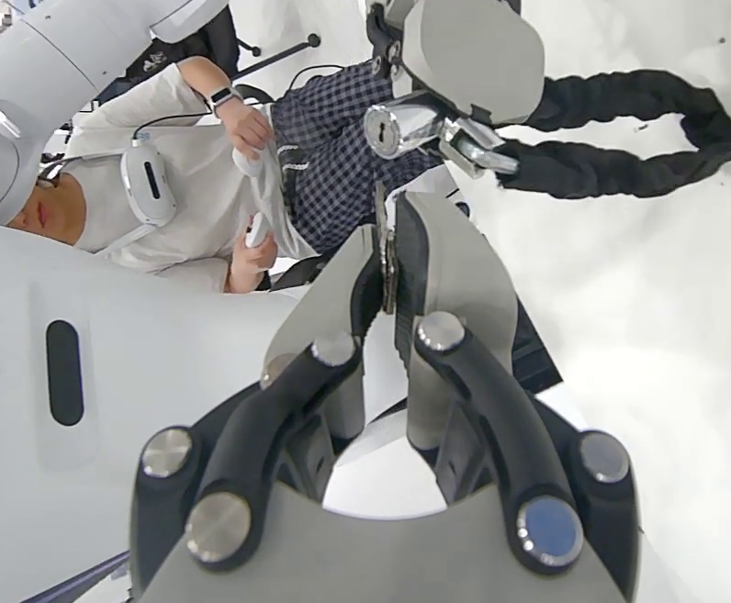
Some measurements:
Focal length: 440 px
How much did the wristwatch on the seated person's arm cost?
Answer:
I can't tell the watch's price from this photo.
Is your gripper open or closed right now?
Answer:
My gripper is nearly closed, with its fingers pinching a thin metal object.
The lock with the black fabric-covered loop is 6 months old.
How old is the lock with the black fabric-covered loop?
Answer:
6 months old
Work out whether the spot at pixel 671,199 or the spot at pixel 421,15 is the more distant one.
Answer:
spot at pixel 671,199
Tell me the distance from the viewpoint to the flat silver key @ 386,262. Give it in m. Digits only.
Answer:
0.114
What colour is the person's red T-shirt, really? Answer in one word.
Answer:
White
